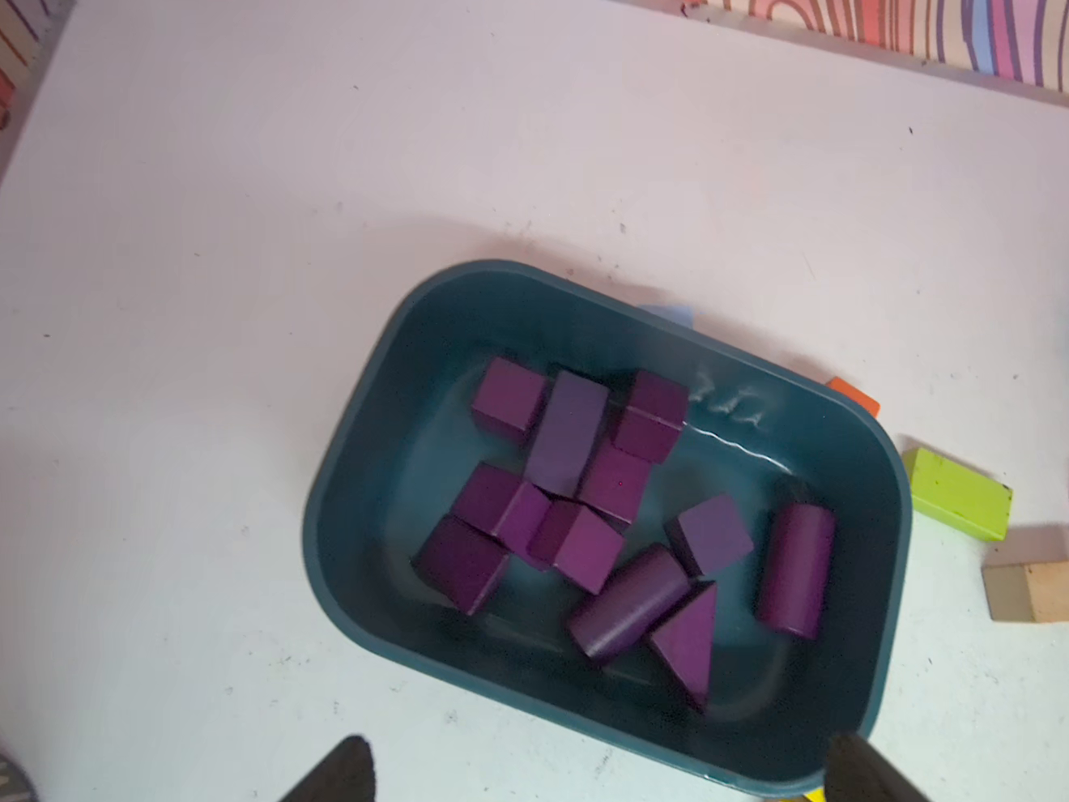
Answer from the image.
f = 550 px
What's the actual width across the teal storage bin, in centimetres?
Probably around 16.3 cm.
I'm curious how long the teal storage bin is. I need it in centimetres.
24.1 cm, roughly.
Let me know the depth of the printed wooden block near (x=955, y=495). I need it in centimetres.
About 30.4 cm from the camera.
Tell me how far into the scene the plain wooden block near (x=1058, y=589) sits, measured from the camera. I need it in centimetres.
About 28.3 cm.
